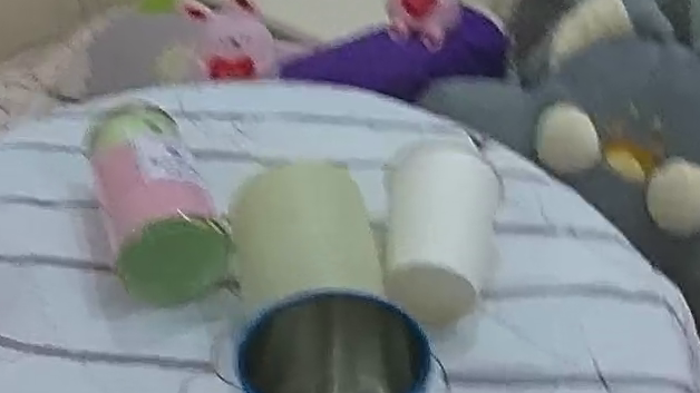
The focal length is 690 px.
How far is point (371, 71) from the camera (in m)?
0.933
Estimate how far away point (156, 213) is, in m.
0.359
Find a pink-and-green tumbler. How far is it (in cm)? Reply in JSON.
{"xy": [153, 202], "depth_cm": 36.6}
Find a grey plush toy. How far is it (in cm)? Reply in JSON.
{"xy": [671, 157], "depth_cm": 77.0}
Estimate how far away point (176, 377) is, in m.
0.346
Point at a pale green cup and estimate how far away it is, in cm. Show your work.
Position in the image: (309, 235)
Opposite edges: (233, 242), (370, 222)
Size in the image = √((370 - 233)² + (242 - 222)²) = 138 px
Real size ≈ 7.2 cm
Depth = focal length · real size / size in the image = 690 · 7.2 / 138 = 36.0 cm
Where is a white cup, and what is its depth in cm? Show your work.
Position in the image: (443, 224)
Opposite edges: (436, 330), (445, 140)
Size in the image = √((445 - 436)² + (330 - 140)²) = 190 px
Real size ≈ 10.8 cm
Depth = focal length · real size / size in the image = 690 · 10.8 / 190 = 39.2 cm
